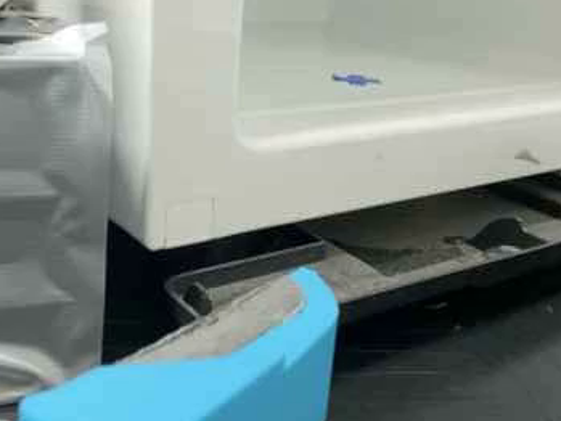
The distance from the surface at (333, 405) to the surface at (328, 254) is 2.8 in.
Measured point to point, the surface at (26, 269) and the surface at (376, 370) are 4.9 in apart.
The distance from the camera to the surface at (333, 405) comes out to 9.2 in.
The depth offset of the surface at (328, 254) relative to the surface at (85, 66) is 3.8 in.
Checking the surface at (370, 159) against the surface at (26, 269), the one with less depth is the surface at (26, 269).
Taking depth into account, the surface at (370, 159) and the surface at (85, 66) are 5.1 in apart.
